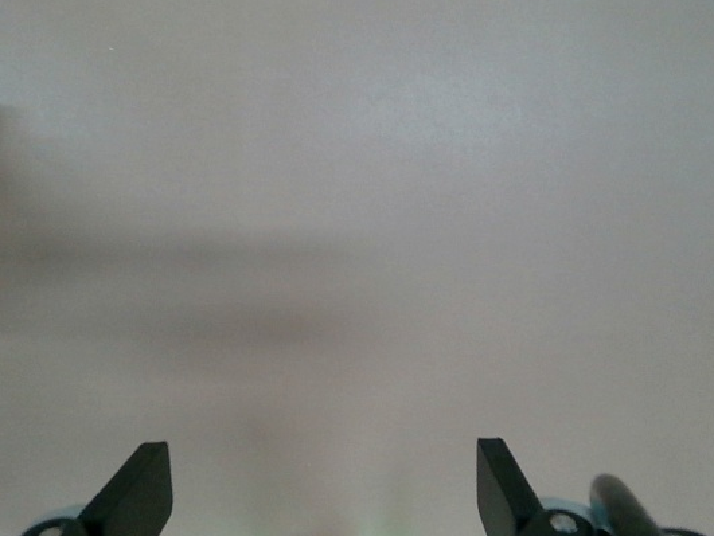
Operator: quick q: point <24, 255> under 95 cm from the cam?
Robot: yes
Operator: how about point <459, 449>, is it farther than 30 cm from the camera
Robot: yes
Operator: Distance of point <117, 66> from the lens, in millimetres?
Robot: Roughly 610 mm.
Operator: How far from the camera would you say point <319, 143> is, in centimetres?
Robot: It's roughly 62.7 cm from the lens.
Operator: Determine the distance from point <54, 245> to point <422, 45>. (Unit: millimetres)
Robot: Best guess: 516 mm.
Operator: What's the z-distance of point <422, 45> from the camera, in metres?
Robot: 0.605 m from the camera.
